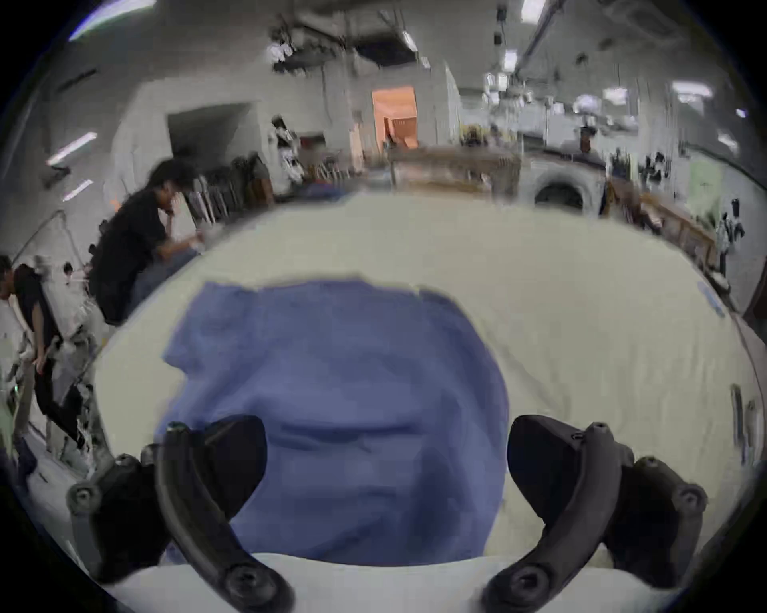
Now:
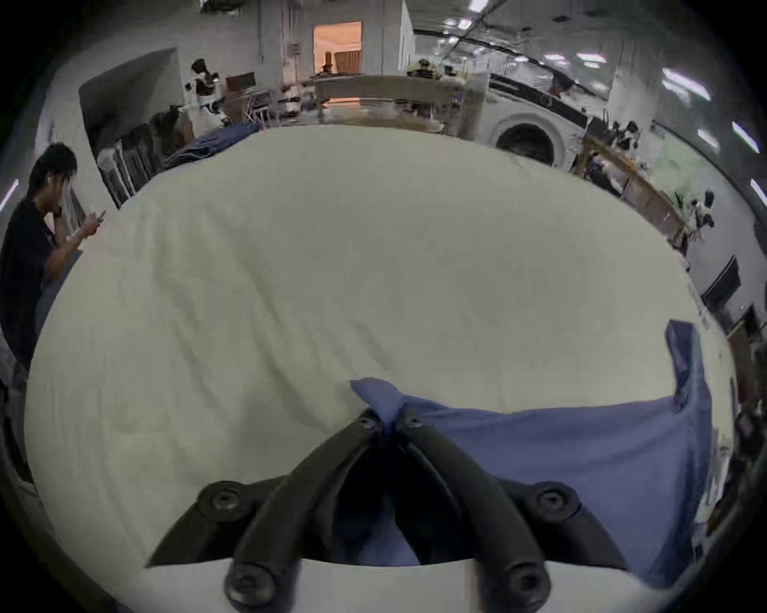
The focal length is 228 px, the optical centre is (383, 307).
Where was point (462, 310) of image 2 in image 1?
[498, 273]
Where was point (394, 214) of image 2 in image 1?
[465, 241]
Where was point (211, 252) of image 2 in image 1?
[374, 248]
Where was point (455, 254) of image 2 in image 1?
[495, 256]
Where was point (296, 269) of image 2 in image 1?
[424, 257]
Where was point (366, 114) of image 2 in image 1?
[429, 177]
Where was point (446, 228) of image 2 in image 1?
[491, 247]
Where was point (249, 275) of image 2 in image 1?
[401, 257]
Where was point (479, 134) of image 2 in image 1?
[521, 194]
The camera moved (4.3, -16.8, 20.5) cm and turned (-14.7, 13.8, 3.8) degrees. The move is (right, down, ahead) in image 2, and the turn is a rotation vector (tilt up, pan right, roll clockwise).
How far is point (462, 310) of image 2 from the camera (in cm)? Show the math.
In image 1: (498, 273)
Lens distortion: too large to triangulate
Estimated depth ~ 17.1 cm
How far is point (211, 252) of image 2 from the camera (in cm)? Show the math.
In image 1: (374, 248)
Lens distortion: too large to triangulate
Estimated depth ~ 18.8 cm
